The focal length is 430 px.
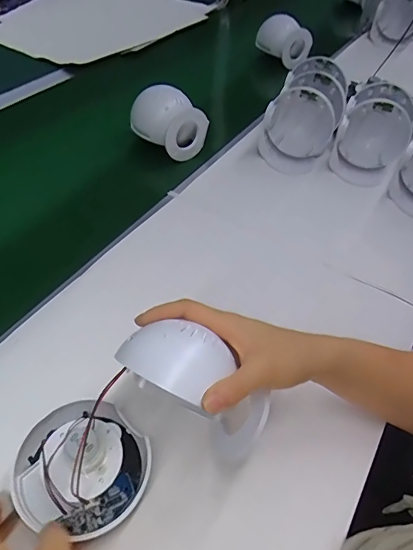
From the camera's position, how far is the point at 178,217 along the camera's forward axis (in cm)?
67.8

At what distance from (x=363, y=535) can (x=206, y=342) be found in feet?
0.919

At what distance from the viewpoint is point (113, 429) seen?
35.8 centimetres

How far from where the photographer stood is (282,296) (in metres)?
0.661

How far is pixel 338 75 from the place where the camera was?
70.3 cm

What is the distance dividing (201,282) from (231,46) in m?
0.960

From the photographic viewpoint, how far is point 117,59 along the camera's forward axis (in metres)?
0.936

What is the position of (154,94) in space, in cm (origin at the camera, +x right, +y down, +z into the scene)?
(-8.2, -28.4, 67.0)

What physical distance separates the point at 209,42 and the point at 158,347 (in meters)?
1.177

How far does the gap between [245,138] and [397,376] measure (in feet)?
1.529

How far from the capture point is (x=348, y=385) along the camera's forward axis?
38.1cm

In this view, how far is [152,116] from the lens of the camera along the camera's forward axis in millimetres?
680

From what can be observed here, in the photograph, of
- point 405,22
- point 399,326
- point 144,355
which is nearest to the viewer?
point 144,355

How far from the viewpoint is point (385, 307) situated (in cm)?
56.7

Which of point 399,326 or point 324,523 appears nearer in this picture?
point 324,523

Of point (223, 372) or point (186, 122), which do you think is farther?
point (186, 122)

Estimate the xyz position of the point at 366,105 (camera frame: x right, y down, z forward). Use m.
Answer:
(0.249, -0.263, 0.661)

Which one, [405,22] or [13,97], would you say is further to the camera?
[405,22]

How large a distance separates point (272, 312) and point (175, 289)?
0.171 meters

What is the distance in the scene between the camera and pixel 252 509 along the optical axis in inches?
16.93

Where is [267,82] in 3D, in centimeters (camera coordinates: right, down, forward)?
(15.0, -47.3, 104.9)

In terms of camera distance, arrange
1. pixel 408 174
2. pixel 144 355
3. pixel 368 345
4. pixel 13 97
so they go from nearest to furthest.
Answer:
pixel 144 355
pixel 368 345
pixel 408 174
pixel 13 97

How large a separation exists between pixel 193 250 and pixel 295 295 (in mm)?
180
